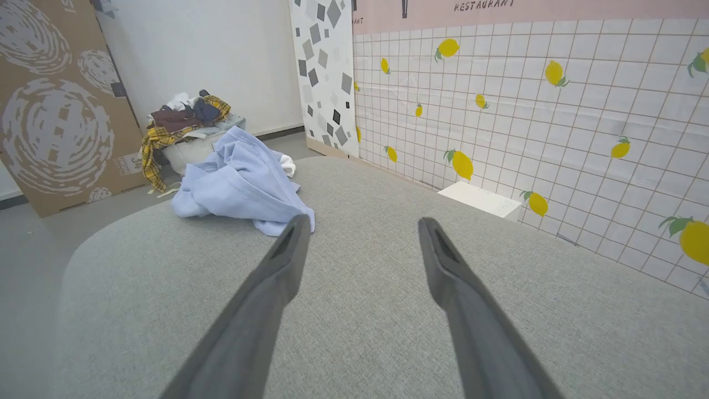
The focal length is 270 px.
Query: So which is further, the lemon-patterned tiled wall located at (526, 111) or the garment located at (238, 183)? Answer in a sentence.
Result: The farther one is the lemon-patterned tiled wall.
Query: From where this photo was taken, how far away is the point at (64, 229)? Answer in a sentence.
Result: It's about 1064 millimetres away.
Query: Tell me which of the point at (569, 197) and the point at (202, 124) sits nearer to the lens. Answer in a sentence.
Result: The nearer one is the point at (569, 197).
Query: How far into the scene is the point at (284, 113), counting from the camera? Tell me briefly.
Result: Roughly 1909 millimetres.
Query: Next, the distance between the point at (119, 251) and the lemon-patterned tiled wall located at (526, 111). Tell me briefly.
Result: Around 843 millimetres.
